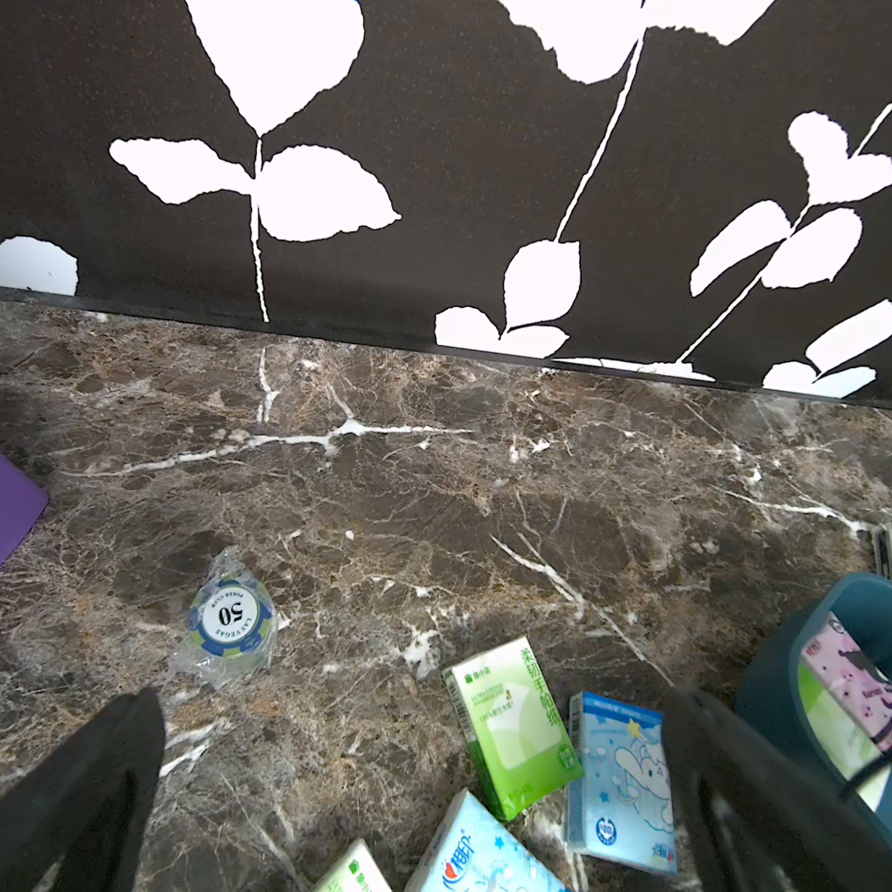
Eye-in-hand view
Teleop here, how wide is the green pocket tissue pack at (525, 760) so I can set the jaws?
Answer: 5.4 cm
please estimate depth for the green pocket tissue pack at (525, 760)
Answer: 26.8 cm
